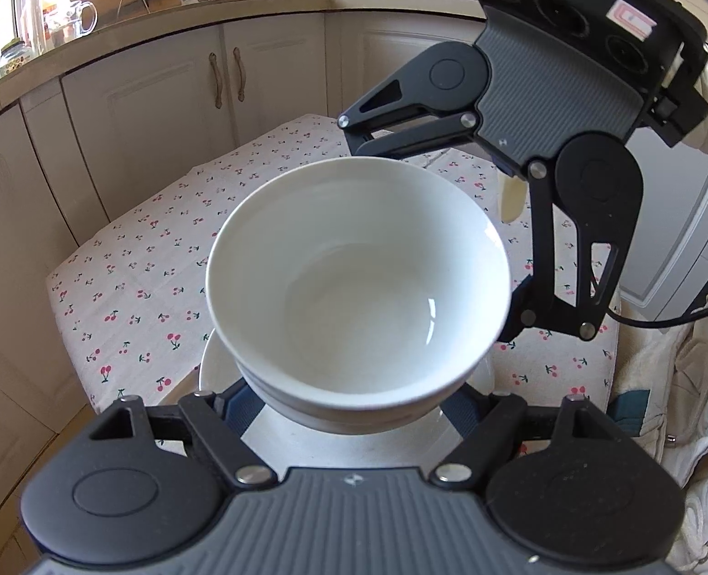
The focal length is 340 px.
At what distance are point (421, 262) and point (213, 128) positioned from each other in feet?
2.492

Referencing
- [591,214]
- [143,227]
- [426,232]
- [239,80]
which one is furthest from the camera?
[239,80]

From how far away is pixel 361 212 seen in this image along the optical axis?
15.4cm

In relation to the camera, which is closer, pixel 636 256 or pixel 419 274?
pixel 419 274

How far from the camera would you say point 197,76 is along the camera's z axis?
23.23 inches

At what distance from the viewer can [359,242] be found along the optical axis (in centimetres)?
16.0

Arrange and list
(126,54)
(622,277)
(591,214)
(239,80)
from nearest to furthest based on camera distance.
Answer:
(591,214) < (126,54) < (239,80) < (622,277)

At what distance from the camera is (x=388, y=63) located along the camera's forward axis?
79.9 centimetres

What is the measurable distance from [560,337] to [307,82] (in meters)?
0.960

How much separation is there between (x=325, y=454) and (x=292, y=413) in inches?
4.19

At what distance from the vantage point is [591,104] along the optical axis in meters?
0.100

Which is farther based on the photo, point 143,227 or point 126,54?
point 126,54

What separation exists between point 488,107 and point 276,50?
0.847 metres

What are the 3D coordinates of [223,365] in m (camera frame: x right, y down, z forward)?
(-0.084, 0.050, 0.203)

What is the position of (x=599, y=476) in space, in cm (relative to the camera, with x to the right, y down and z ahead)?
(5.0, 3.8, 4.7)

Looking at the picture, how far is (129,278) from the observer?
0.309 meters

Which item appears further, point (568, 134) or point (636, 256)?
point (636, 256)

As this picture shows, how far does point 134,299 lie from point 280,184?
0.818 feet

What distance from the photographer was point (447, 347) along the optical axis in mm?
126

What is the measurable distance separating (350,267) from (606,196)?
0.119 metres

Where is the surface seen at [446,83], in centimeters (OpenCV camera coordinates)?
(4.4, -9.7, 13.5)

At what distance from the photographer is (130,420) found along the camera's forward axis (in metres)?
0.078

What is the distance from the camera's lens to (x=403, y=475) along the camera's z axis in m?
0.058
